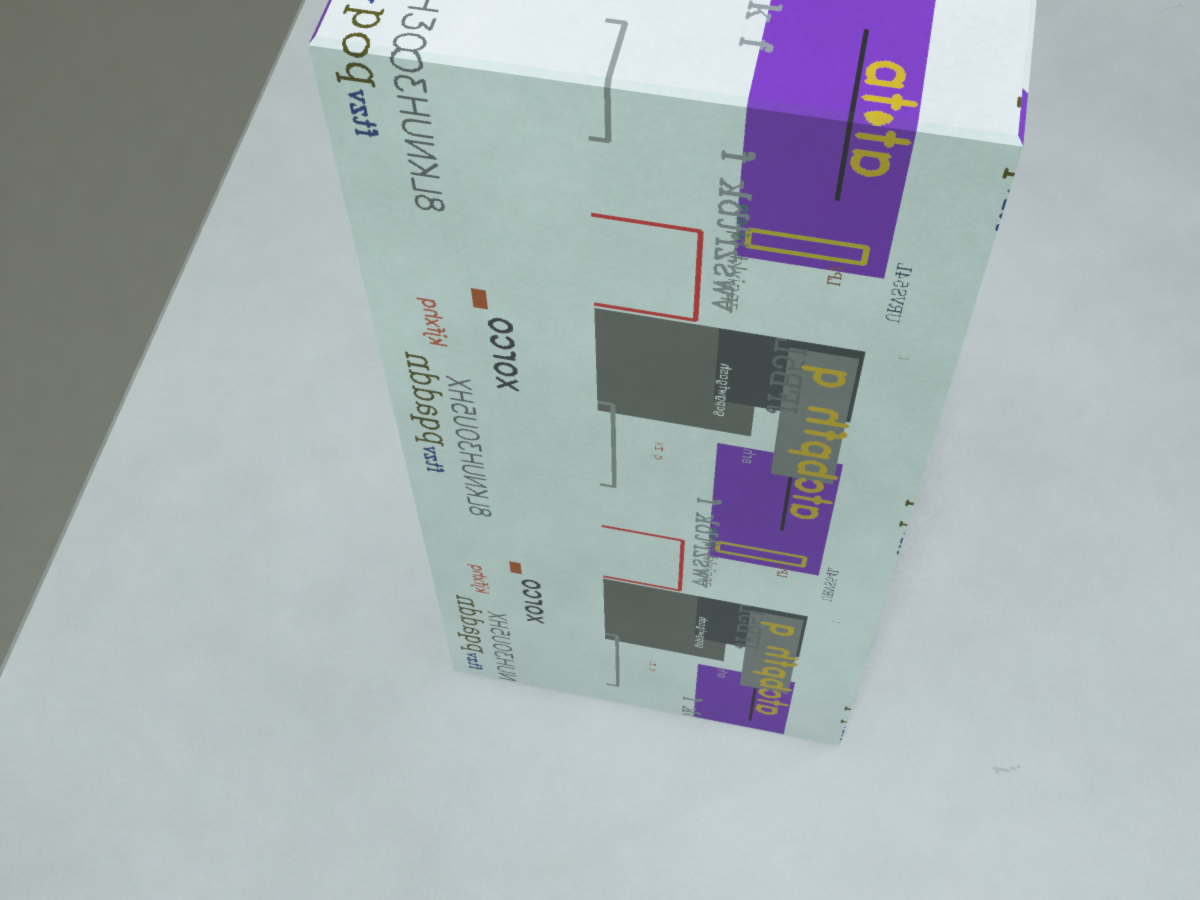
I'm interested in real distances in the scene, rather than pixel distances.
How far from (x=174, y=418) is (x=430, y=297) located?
168 millimetres

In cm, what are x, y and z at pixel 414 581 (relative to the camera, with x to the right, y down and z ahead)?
(-4.1, 2.9, 33.8)

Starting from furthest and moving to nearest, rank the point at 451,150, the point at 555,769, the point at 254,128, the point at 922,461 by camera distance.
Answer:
the point at 254,128 > the point at 555,769 > the point at 922,461 > the point at 451,150

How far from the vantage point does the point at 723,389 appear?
0.22 m

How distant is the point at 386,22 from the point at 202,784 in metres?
0.19

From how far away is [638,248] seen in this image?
196mm

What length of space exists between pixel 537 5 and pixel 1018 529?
0.671 ft

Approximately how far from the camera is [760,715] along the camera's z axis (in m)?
0.31

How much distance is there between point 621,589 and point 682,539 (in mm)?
25

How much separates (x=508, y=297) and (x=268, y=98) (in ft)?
0.78

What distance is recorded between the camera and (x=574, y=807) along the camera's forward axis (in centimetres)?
30.9

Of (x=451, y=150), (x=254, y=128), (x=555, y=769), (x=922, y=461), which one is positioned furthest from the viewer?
(x=254, y=128)

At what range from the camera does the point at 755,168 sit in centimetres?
17.9

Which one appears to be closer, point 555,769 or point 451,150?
point 451,150

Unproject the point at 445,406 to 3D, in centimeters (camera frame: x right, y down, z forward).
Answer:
(-2.4, -0.7, 23.8)

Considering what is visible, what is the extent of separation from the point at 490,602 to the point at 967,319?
12.9cm

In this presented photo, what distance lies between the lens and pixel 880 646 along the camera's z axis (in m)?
0.33

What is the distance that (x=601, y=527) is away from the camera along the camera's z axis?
260 millimetres

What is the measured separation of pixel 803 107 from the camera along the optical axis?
0.17 meters

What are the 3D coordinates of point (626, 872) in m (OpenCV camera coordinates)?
(0.005, 0.084, 0.302)

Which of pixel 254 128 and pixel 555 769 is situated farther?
pixel 254 128

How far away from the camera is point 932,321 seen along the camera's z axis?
19.6cm
